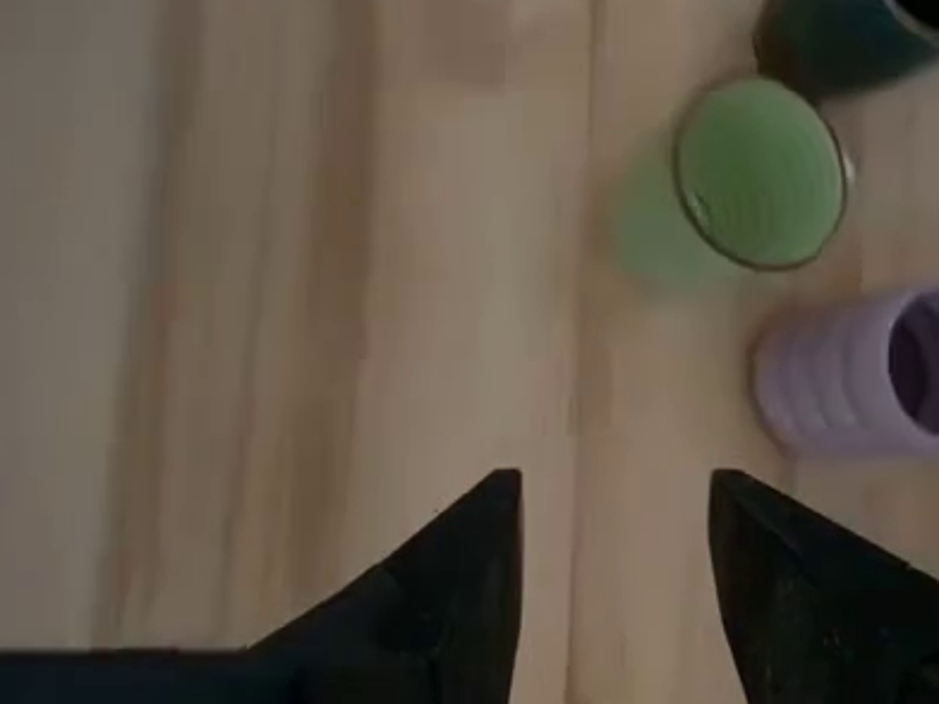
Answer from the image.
The gripper-frame move from the fingertips to the green mug seen at (880, 1) is 14 cm to the right, 10 cm up and 30 cm forward.
Relative to the gripper, the ribbed purple mug seen at (880, 369) is on the right.
Along where the gripper points, the separation between its tips and the ribbed purple mug seen at (880, 369) is 23 cm.
